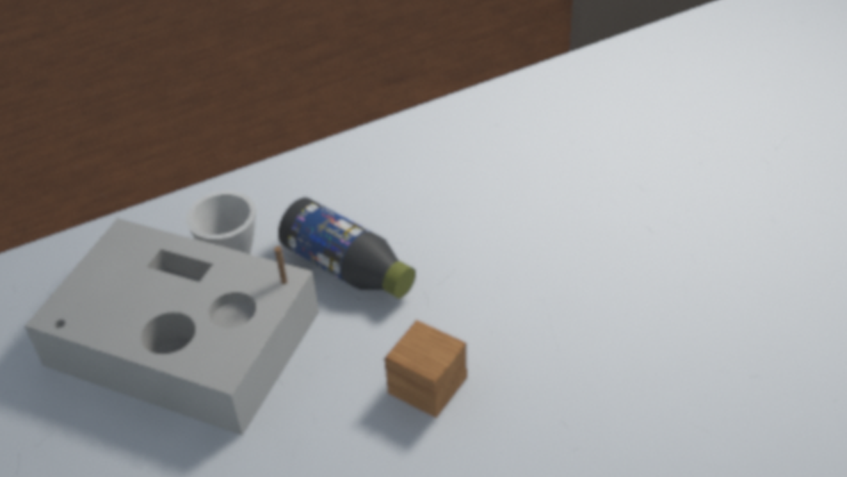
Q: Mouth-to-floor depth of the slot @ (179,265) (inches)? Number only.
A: 1.0
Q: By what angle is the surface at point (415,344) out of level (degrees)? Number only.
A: 0
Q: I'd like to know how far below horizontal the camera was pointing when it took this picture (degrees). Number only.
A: 44
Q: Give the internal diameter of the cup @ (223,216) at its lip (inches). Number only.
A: 2.1
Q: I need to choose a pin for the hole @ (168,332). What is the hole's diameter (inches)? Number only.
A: 1.8
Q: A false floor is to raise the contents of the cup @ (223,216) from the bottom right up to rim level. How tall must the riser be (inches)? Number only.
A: 1.8
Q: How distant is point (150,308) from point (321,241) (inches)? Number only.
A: 6.3
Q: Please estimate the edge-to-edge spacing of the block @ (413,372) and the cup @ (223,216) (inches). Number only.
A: 7.4
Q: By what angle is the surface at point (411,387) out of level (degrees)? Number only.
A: 90
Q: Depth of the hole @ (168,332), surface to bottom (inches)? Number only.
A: 1.3
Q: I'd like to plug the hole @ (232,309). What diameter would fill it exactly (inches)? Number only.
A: 1.6
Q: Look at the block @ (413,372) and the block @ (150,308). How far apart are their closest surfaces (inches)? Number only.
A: 3.6
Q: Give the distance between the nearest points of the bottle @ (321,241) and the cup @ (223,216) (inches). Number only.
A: 0.8
